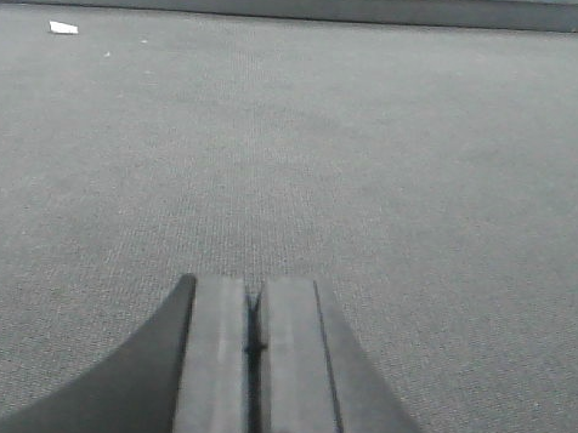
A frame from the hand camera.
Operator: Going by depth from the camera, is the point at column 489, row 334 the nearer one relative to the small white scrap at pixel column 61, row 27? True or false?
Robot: true
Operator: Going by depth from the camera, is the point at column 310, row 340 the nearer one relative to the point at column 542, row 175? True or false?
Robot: true
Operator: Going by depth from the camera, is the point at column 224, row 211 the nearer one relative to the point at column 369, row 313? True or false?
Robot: false
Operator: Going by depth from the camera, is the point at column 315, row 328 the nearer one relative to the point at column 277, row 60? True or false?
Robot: true
